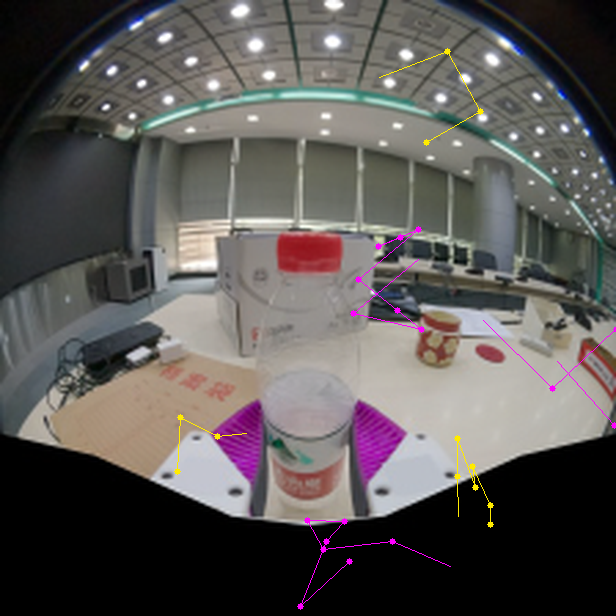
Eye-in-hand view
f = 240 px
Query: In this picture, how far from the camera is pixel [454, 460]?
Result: 0.20 m
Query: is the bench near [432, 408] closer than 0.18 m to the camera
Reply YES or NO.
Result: NO
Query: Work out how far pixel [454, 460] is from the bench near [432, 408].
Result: 0.11 m
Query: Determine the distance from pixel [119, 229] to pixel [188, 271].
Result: 1.92 m
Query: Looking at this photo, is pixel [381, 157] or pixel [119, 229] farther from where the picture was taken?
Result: Pixel [381, 157]
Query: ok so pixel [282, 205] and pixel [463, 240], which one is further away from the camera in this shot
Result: Pixel [463, 240]
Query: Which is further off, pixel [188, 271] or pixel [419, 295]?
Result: Pixel [188, 271]
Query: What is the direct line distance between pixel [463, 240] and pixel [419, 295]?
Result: 5.31 m
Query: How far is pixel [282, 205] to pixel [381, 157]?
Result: 2.58 m
